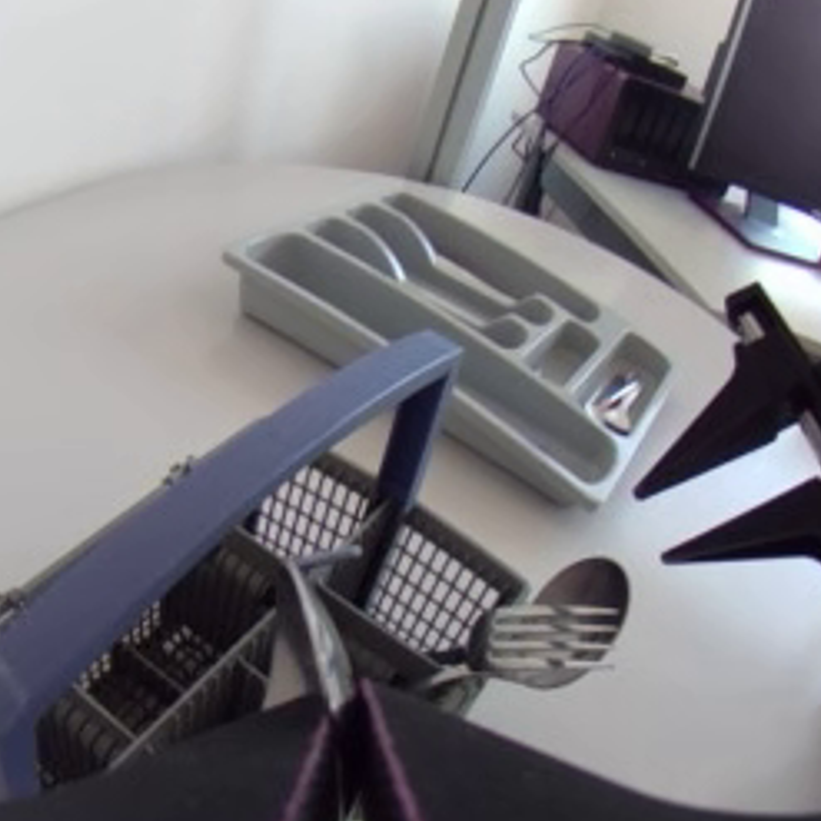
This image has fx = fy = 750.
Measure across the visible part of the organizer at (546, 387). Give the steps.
Physical span ≈ 34.9 cm
Edge pixels: (294, 229), (638, 438)
Apparent span = √((638 - 294)² + (438 - 229)²) = 403 px
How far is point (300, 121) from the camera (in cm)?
103.8
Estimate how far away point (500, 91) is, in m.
1.346
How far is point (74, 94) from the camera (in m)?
0.677
